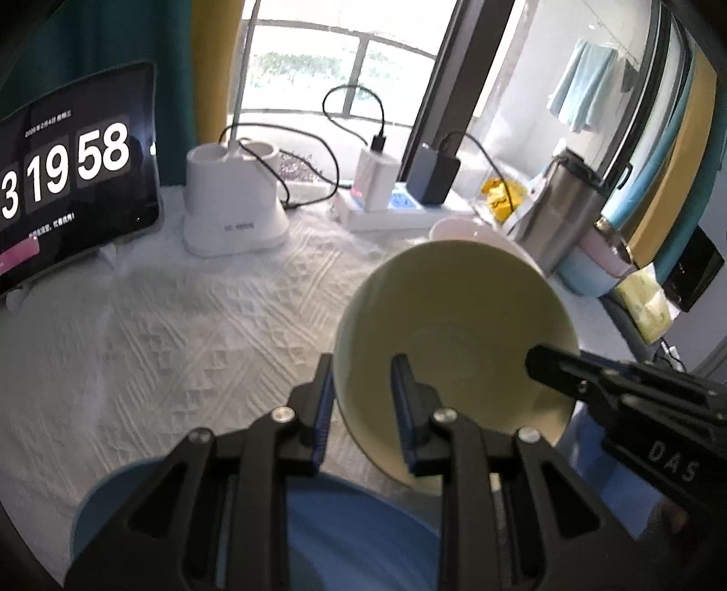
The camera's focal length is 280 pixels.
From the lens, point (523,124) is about 172.4 centimeters away.
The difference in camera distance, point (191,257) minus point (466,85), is -12.7 centimeters.
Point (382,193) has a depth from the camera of 26.0 centimeters.
